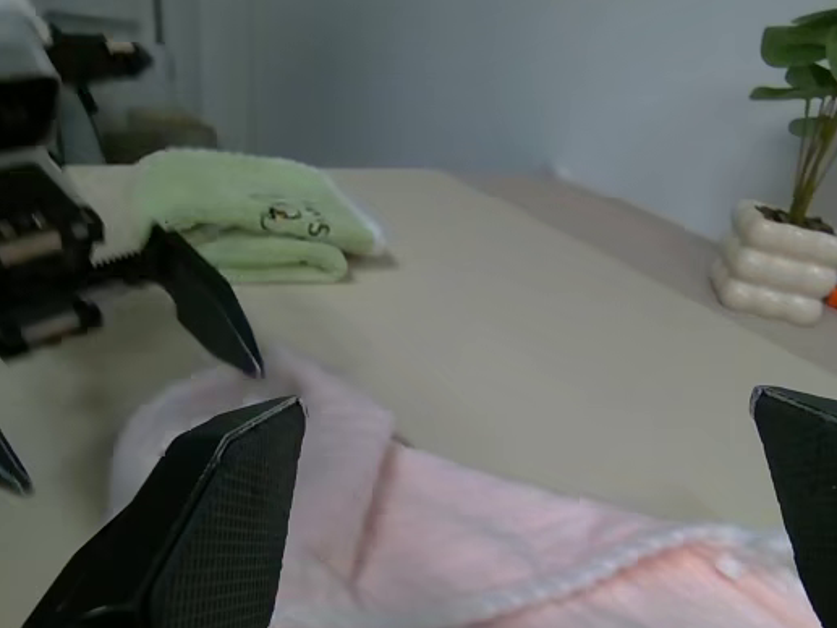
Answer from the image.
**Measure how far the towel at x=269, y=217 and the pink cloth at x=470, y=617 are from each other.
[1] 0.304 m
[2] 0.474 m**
[1] 0.304 m

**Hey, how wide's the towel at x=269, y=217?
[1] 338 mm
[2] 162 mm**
[2] 162 mm

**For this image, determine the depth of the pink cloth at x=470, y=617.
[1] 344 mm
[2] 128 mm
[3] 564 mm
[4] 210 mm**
[4] 210 mm

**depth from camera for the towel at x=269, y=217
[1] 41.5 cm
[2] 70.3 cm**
[1] 41.5 cm

